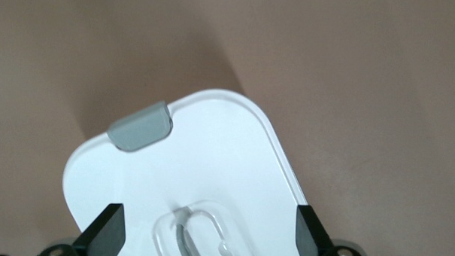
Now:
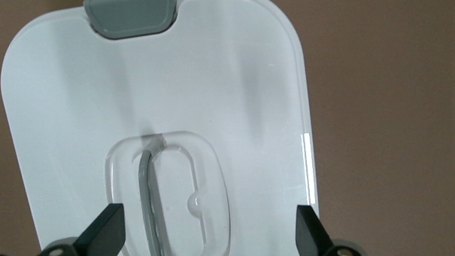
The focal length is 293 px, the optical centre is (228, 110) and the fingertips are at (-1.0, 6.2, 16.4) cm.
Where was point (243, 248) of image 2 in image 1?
out of view
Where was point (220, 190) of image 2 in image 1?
[240, 234]
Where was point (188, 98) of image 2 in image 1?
[197, 176]
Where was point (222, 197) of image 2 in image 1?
[243, 239]
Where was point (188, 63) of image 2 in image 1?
[190, 153]
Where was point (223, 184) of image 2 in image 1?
[241, 229]
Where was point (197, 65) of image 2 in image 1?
[197, 153]
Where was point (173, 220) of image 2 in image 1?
out of view
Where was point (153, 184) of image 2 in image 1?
[190, 244]
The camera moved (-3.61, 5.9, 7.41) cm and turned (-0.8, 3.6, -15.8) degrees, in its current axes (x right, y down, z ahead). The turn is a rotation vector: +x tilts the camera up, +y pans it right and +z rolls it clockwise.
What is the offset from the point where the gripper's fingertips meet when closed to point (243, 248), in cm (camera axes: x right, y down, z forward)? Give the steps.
Same point in image 1: out of view, so can't triangulate
Depth by eye ~ 24.2 cm
Right of the camera = (x - centre x) * depth / focal length = (243 - 228) * 24.2 / 293 = 1.2 cm
Down from the camera = (y - centre y) * depth / focal length = (248 - 110) * 24.2 / 293 = 11.4 cm
From the fingertips = (right, down, depth) - fingertips = (1.2, 11.4, 24.2) - (-1.0, 6.2, 16.4) = (2.2, 5.2, 7.8) cm
Would the fingertips close on that exact spot? no
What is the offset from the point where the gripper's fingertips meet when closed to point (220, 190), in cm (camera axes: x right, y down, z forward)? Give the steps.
Same point in image 1: (240, 234)
Lens distortion: small
With the camera's turn undone = (240, 234) rotated by (0.8, -3.6, 15.8) degrees = (188, 226)
Shift in y = 226 - 190 = 36 px
Pixels from centre = 226 - 110 = 116 px
Depth = (focal length * move down - pixels from centre * move ahead) / shift = (293 * 5.9 - 116 * 7.41) / 36 = (1728.7 - 859.56) / 36 = 869.14 / 36 = 24.1 cm
Right of the camera = (x - centre x) * depth / focal length = (220 - 228) * 24.1 / 293 = -0.7 cm
Down from the camera = (y - centre y) * depth / focal length = (190 - 110) * 24.1 / 293 = 6.6 cm
From the fingertips = (right, down, depth) - fingertips = (-0.7, 6.6, 24.1) - (-1.0, 6.2, 16.4) = (0.3, 0.4, 7.7) cm
Would the fingertips close on that exact spot? no
